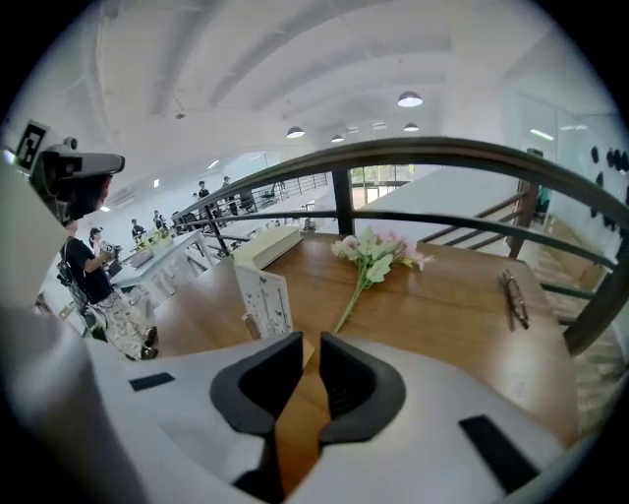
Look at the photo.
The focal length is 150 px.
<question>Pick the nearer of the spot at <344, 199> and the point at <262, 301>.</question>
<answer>the point at <262, 301></answer>
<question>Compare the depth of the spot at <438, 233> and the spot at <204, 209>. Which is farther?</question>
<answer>the spot at <438, 233></answer>
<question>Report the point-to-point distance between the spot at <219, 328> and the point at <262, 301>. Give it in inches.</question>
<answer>About 7.3 inches.</answer>
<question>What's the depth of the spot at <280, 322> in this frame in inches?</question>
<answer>I'd estimate 6.5 inches.</answer>
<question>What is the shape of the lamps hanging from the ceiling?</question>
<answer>The hanging lamps are dome-shaped.</answer>
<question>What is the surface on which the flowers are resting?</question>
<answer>The flowers are resting on a brown wooden tabletop.</answer>
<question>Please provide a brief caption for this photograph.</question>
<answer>Gripper above a table with flowers and a pen</answer>
